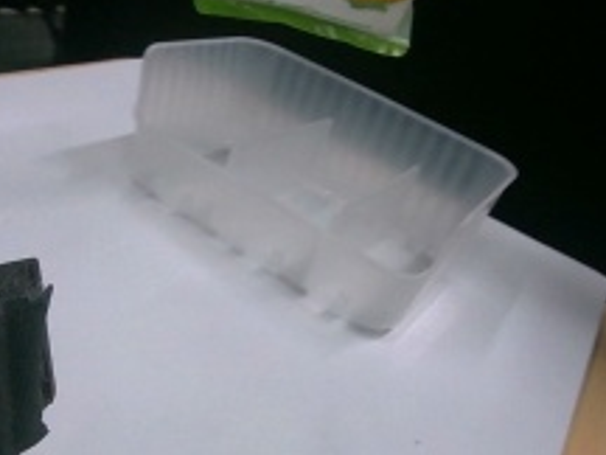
Q1. Which is closest to the camera between the spot at (x=284, y=68) and the spot at (x=245, y=433)?
A1. The spot at (x=245, y=433).

Q2. How far does the camera sit from the spot at (x=433, y=217)? A rough figure will do.
A2. 0.44 m.

Q3. Please compare the spot at (x=324, y=99) and the spot at (x=43, y=60) and say which is nearer to the camera.
A3. The spot at (x=324, y=99).

Q4. Okay, the spot at (x=542, y=315) versus the spot at (x=141, y=29): which one's closer to the camera?
A4. The spot at (x=542, y=315).

